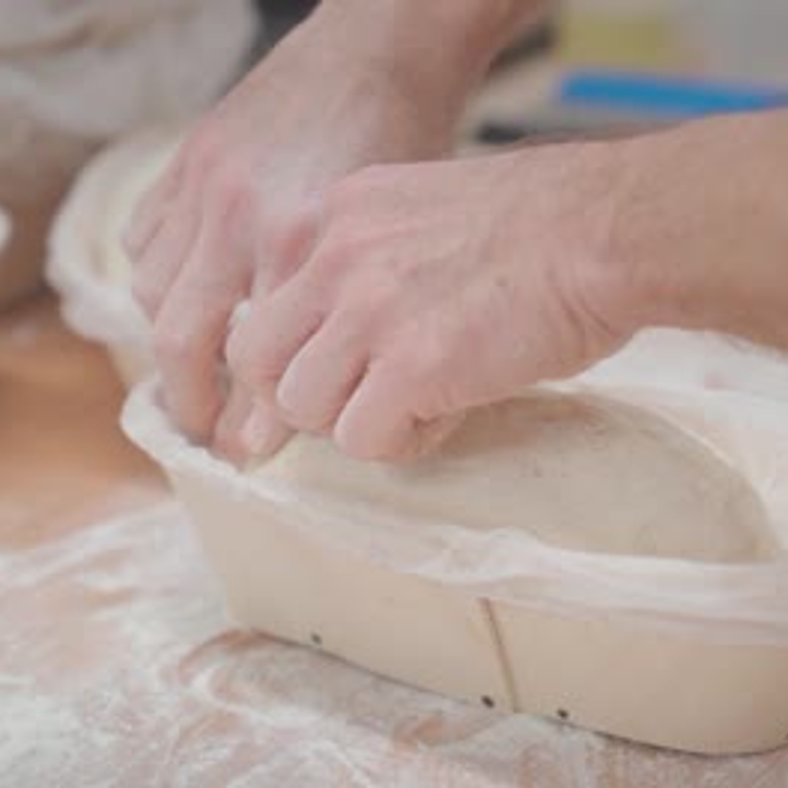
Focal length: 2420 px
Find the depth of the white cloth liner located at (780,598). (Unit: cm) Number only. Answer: 74.2
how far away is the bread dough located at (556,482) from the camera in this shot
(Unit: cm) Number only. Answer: 78.9
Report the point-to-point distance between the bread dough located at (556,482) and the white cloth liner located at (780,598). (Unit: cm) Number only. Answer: 8.9
